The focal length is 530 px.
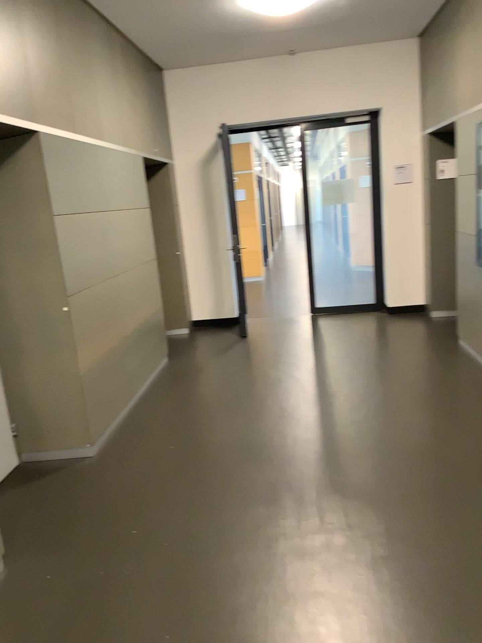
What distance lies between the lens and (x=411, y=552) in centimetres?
232

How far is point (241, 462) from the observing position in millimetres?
3273

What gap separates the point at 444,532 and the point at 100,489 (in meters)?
1.87

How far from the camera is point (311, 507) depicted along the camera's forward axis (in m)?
2.74

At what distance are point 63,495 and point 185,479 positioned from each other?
714mm

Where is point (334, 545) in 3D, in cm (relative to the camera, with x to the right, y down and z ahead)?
(43, 105, 243)

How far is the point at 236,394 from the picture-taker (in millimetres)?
4426

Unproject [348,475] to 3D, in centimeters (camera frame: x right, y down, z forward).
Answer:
(61, 90, 301)

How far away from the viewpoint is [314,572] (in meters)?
2.27

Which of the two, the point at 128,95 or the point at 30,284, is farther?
the point at 128,95

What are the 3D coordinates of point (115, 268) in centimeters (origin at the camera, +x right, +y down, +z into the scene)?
(-102, -37, 438)

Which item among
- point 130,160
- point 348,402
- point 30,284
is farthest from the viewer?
point 130,160

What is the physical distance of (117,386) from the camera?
422 centimetres

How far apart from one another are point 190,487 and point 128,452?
712mm

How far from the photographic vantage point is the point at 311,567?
2.30 meters

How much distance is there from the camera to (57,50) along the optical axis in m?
3.51

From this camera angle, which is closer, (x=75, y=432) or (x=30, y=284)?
(x=30, y=284)

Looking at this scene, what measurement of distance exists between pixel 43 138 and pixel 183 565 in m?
2.49

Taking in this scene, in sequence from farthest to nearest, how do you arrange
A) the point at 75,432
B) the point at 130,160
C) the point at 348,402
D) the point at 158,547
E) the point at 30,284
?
the point at 130,160, the point at 348,402, the point at 75,432, the point at 30,284, the point at 158,547

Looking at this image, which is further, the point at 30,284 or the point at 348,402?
the point at 348,402

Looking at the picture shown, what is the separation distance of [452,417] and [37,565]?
2.67 metres

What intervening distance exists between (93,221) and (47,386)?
1.27 metres

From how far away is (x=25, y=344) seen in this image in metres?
3.43
